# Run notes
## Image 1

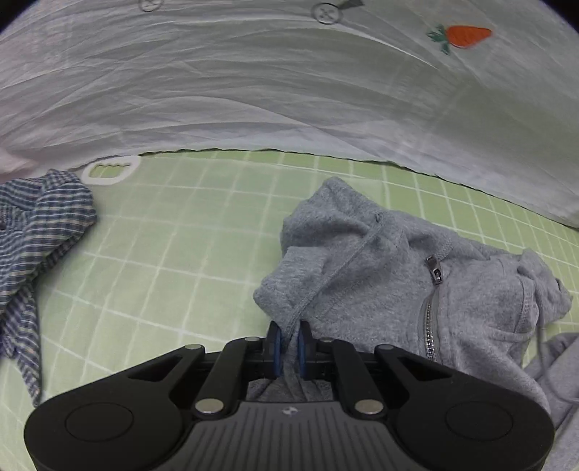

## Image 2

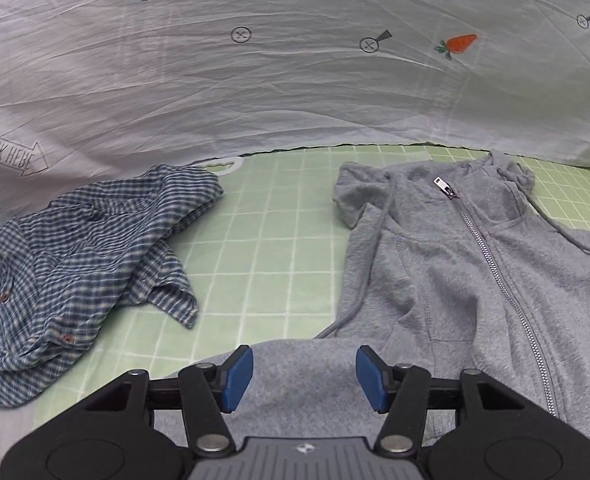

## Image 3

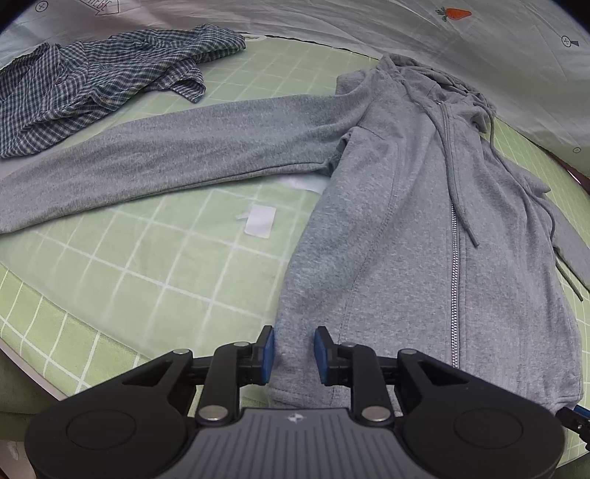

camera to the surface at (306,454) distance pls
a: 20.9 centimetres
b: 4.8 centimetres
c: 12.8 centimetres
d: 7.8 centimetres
b
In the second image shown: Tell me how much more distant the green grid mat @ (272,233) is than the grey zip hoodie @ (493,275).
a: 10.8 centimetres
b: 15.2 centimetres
a
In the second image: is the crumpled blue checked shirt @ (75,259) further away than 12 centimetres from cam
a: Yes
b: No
a
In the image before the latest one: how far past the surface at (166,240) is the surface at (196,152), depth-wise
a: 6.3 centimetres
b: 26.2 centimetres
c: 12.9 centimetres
c
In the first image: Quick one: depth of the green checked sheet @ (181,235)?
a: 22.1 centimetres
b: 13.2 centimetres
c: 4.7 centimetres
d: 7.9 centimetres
a
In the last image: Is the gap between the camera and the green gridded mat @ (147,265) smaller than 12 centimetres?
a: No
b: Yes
a
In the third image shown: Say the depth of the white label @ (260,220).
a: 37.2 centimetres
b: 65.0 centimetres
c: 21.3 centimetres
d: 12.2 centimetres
c
